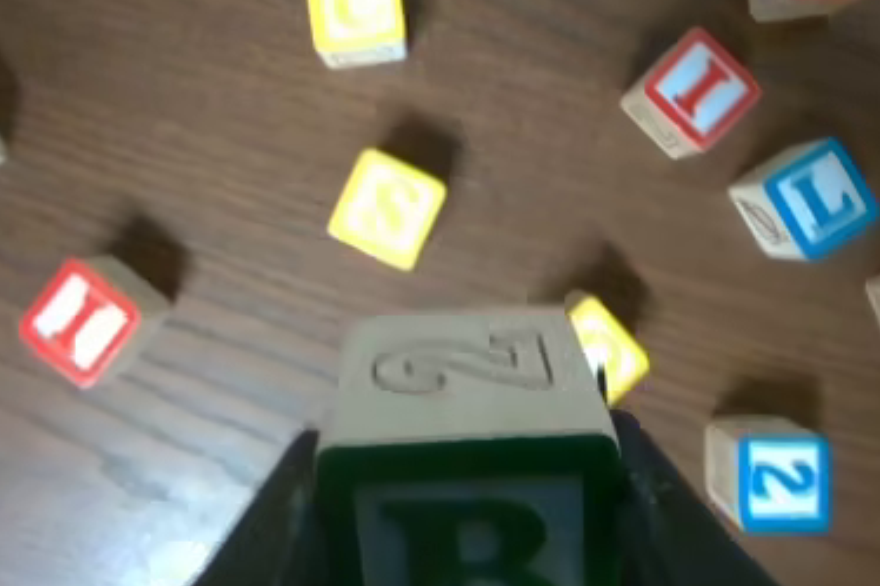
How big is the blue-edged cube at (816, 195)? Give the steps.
Real span ≈ 3.9 cm
Edge pixels: (753, 234), (858, 171)
Span in the image = sqrt((858 - 753)^2 + (234 - 171)^2) = 122 px
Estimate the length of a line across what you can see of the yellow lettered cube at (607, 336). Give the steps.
Real span ≈ 3.3 cm
Edge pixels: (587, 294), (631, 387)
Span in the image = sqrt((631 - 587)^2 + (387 - 294)^2) = 103 px
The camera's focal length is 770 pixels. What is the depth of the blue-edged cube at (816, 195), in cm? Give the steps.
Depth = focal length * real span / span in the image = 770 * 3.9 / 122 = 24.6 cm
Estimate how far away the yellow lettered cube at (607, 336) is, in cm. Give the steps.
Depth = focal length * real span / span in the image = 770 * 3.3 / 103 = 24.7 cm
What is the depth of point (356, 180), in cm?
24.6
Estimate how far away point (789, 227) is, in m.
0.248
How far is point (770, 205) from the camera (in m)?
0.251
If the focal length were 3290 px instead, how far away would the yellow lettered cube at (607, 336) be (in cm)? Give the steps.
Depth = focal length * real span / span in the image = 3290 * 3.3 / 103 = 105.4 cm
